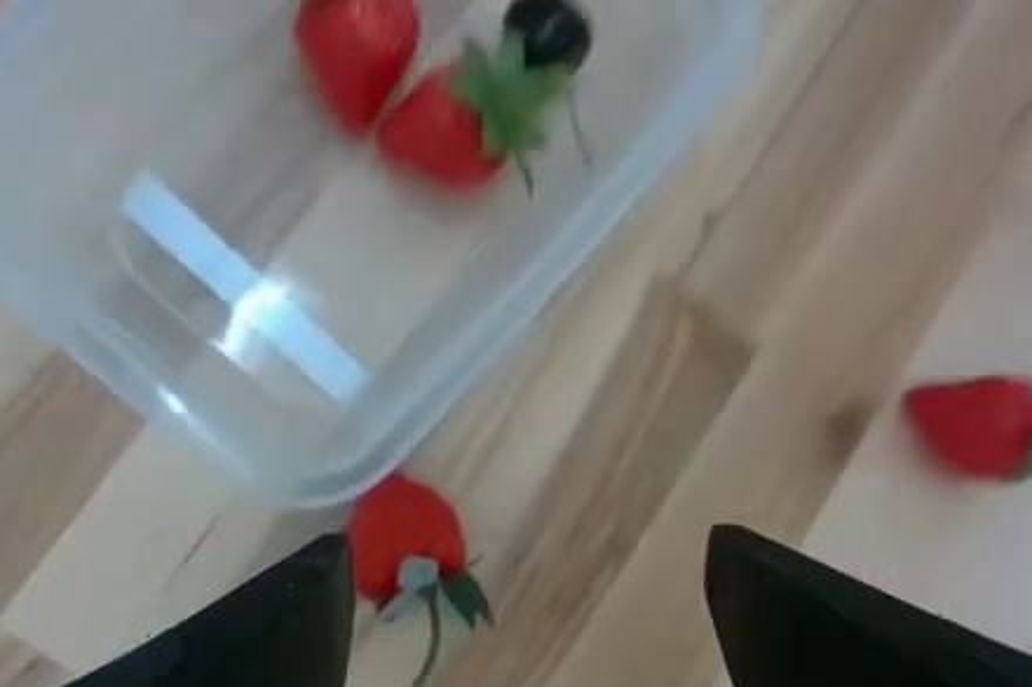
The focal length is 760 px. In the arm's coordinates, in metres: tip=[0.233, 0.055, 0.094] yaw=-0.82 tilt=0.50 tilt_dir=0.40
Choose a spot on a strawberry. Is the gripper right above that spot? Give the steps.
Strawberry: pixel (406, 538)
Spot straight below the gripper: (437, 545)
Error right in the picture ≈ -0.008 m
Error up in the picture ≈ 0.002 m
Picture right, in the arm's axes = (cos(yaw), sin(yaw)) = (cos(-0.82), sin(-0.82)) = (0.682, -0.731)
Picture up, in the arm's axes = (-sin(yaw), cos(yaw)) = (0.731, 0.682)
Move = error right × picture right + error up × picture up = -0.008 × (0.682, -0.731) + 0.002 × (0.731, 0.682) = (-0.004, 0.007) m
Target = tip + move = (0.233, 0.055) + (-0.004, 0.007) = (0.229, 0.062) m
Distance to move = √((-0.004)² + 0.007²) = 0.008 m
Lined up (within 0.02 m)? 0.008 < 0.02, so yes
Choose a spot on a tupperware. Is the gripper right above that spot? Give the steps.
Tupperware: pixel (55, 214)
Spot straight below the gripper: (437, 545)
Error right in the picture ≈ -0.101 m
Error up in the picture ≈ 0.088 m
Picture right, in the arm's axes = (cos(yaw), sin(yaw)) = (cos(-0.82), sin(-0.82)) = (0.682, -0.731)
Picture up, in the arm's axes = (-sin(yaw), cos(yaw)) = (0.731, 0.682)
Move = error right × picture right + error up × picture up = -0.101 × (0.682, -0.731) + 0.088 × (0.731, 0.682) = (-0.005, 0.134) m
Target = tip + move = (0.233, 0.055) + (-0.005, 0.134) = (0.228, 0.189) m
Distance to move = √((-0.005)² + 0.134²) = 0.134 m
Lined up (within 0.02 m)? 0.134 ≥ 0.02, so no
